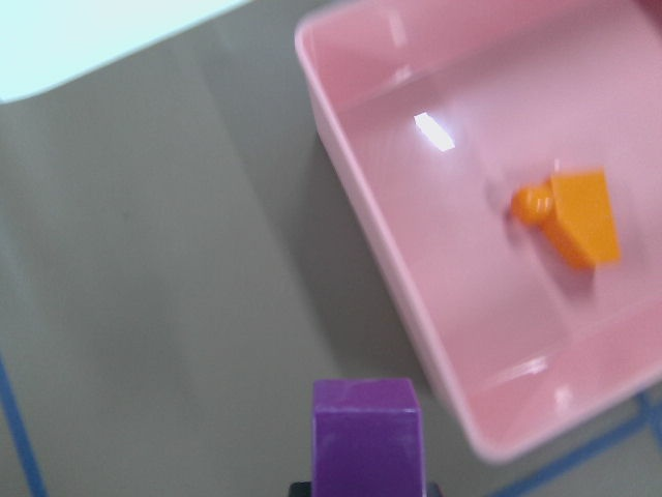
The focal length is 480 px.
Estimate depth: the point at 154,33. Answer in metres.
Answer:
About 0.365 metres.
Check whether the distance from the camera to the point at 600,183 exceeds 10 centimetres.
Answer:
Yes.
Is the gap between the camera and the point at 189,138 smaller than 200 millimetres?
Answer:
No.
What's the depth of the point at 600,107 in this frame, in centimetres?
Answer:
About 35.7 centimetres.
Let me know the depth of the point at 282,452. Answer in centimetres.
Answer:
About 32.1 centimetres.
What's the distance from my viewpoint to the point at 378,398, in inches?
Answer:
About 5.4 inches.
